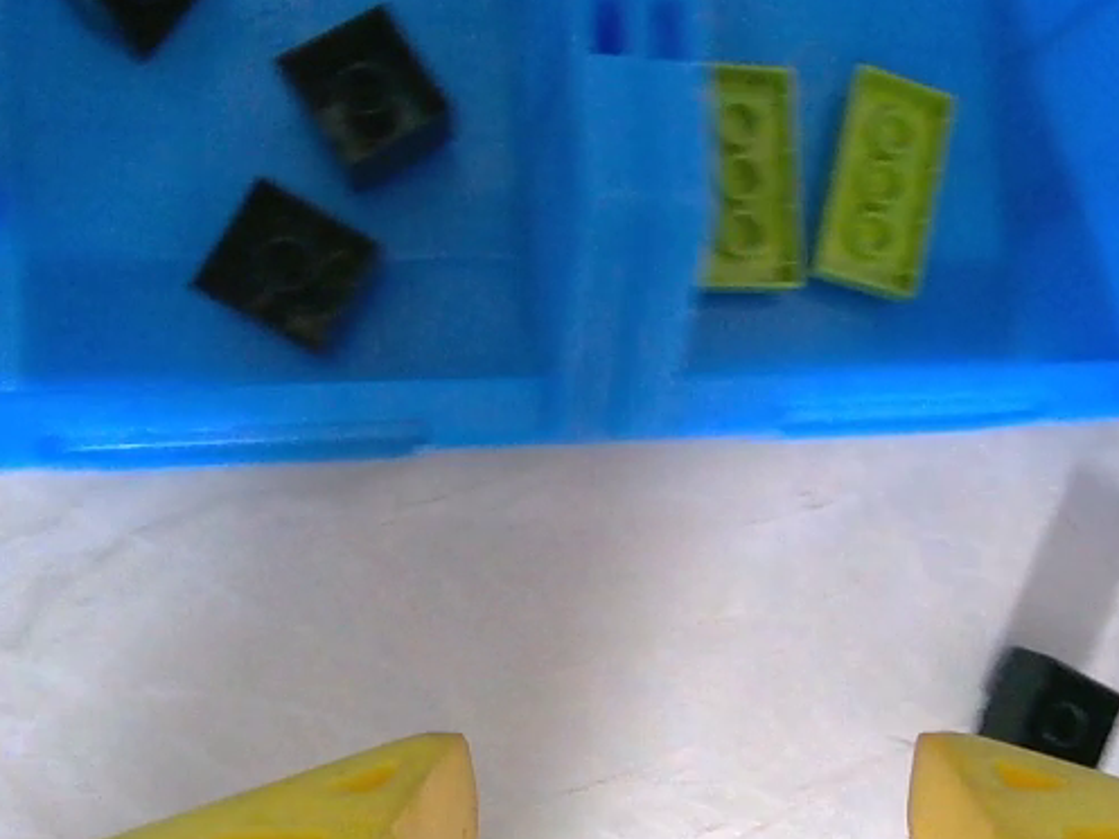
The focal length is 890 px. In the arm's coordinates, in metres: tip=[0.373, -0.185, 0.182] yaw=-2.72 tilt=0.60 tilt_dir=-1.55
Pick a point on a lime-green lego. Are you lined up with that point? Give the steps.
Lime-green lego: at (880, 213)
Spot straight below the gripper: (538, 626)
Gap right in the image ≈ 0.098 m
Gap up in the image ≈ 0.120 m
Image right, in the arm's axes = (cos(yaw), sin(yaw)) = (cos(-2.72), sin(-2.72)) = (-0.912, -0.409)
Image up, in the arm's axes = (-sin(yaw), cos(yaw)) = (0.409, -0.912)
Move = gap right * image right + gap up * image up = 0.098 * (-0.912, -0.409) + 0.120 * (0.409, -0.912) = (-0.040, -0.150) m
New position = tip + move = (0.373, -0.185) + (-0.040, -0.150) = (0.333, -0.335) m
Distance to move = sqrt((-0.040)^2 + (-0.150)^2) = 0.155 m
Lined up (within 0.02 m)? 0.155 >= 0.02, so no
